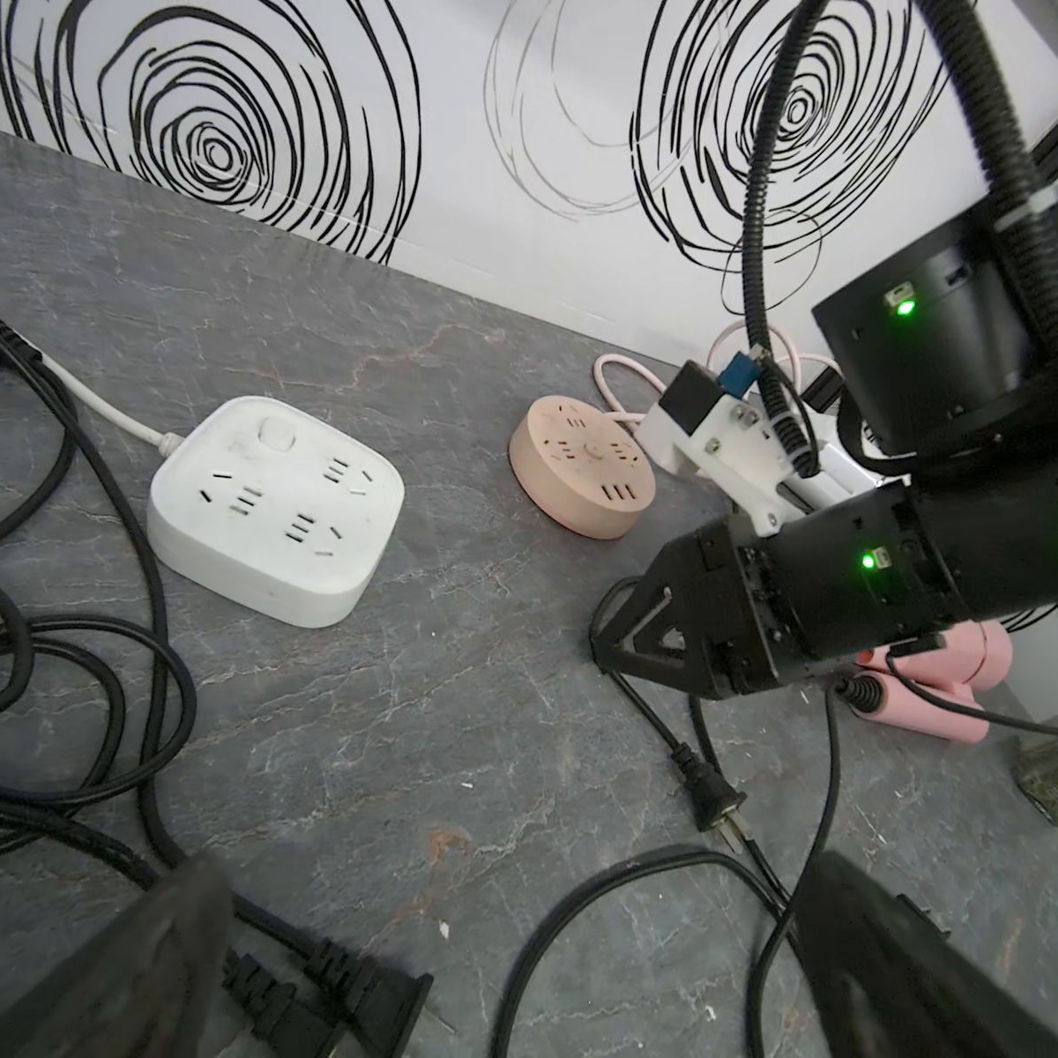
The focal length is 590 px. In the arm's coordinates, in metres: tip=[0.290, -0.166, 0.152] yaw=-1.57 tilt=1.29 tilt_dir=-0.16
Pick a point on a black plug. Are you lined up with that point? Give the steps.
Black plug: at (374, 994)
Where the gripper would land, going straight down: (312, 1003)
Offset right in the picture ≈ 0.020 m
Offset up in the picture ≈ 0.004 m
Picture right, in the arm's axes = (cos(yaw), sin(yaw)) = (cos(-1.57), sin(-1.57)) = (0.001, -1.000)
Picture up, in the arm's axes = (-sin(yaw), cos(yaw)) = (1.000, 0.001)
Move = offset right * picture right + offset up * picture up = 0.020 * (0.001, -1.000) + 0.004 * (1.000, 0.001) = (0.004, -0.020) m
Goal = tip + move = (0.290, -0.166) + (0.004, -0.020) = (0.294, -0.186) m
Distance to move = sqrt(0.004^2 + (-0.020)^2) = 0.02040 m
Lined up (within 0.02 m)? 0.02040 >= 0.02, so no
